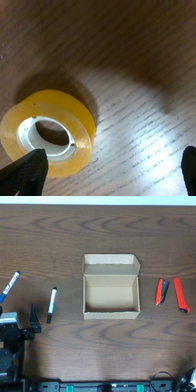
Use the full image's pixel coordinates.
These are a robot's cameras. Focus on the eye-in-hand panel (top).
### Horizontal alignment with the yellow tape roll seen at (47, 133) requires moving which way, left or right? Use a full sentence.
In this image, the yellow tape roll seen at (47, 133) sits on the gripper's left.

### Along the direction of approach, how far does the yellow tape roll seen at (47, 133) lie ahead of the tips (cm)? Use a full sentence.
The forward distance from the fingertips along the tool axis to the yellow tape roll seen at (47, 133) is 3 cm.

